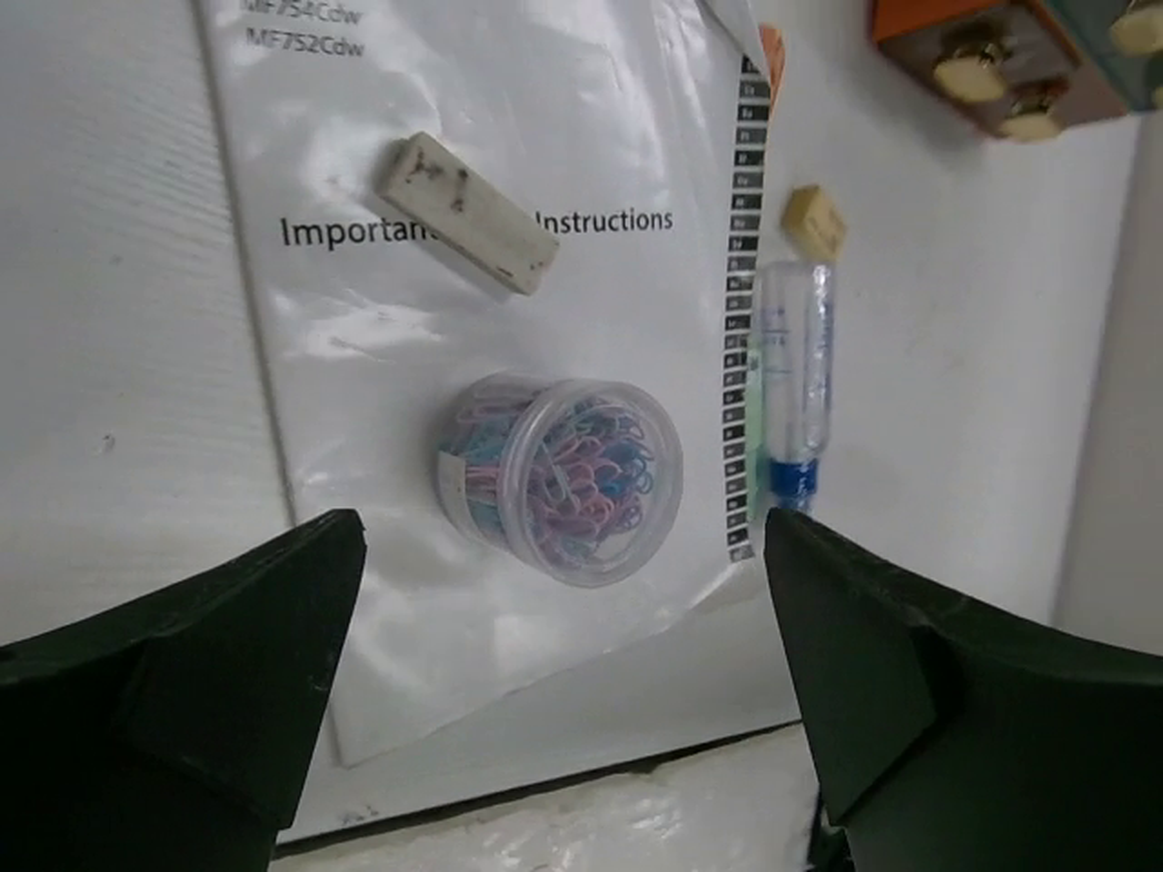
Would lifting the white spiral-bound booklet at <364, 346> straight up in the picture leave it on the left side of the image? yes
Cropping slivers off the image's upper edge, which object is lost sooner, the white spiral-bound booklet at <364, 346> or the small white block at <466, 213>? the small white block
